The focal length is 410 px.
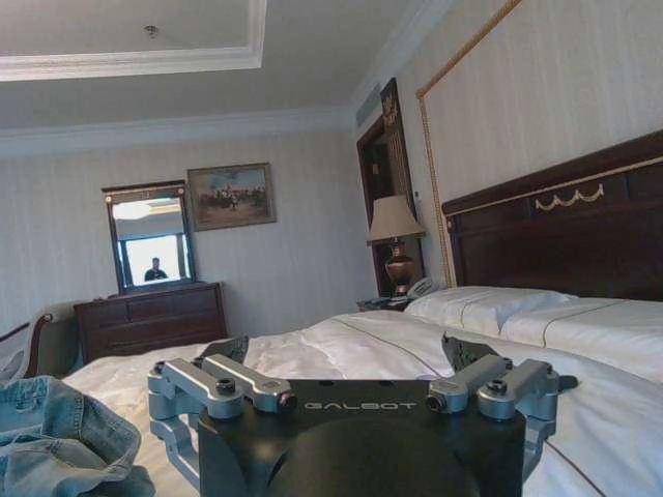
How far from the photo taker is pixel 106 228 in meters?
3.733

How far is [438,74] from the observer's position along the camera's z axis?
247.3 centimetres

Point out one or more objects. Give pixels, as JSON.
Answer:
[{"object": "jacket", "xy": [57, 436]}]

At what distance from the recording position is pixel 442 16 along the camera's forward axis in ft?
7.749

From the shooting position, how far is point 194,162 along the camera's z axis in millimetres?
3923

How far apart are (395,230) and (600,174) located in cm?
146.3

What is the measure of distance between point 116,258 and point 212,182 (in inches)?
44.47

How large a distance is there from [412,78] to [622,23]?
5.279 feet

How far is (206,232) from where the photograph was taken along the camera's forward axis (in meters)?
3.919

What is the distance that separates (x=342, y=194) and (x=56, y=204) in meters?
2.685

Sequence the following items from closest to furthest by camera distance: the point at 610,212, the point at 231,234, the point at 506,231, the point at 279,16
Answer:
the point at 610,212 → the point at 506,231 → the point at 279,16 → the point at 231,234

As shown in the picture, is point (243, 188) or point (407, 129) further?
point (243, 188)

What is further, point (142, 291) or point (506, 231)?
point (142, 291)

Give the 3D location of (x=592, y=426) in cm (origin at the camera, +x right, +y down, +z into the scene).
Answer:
(39.3, 26.0, 59.4)

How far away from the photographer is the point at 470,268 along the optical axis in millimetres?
2354

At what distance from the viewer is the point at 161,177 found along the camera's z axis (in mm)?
3853

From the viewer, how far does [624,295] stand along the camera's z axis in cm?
140.0

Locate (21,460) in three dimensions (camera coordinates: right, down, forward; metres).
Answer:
(-0.388, 0.266, 0.510)
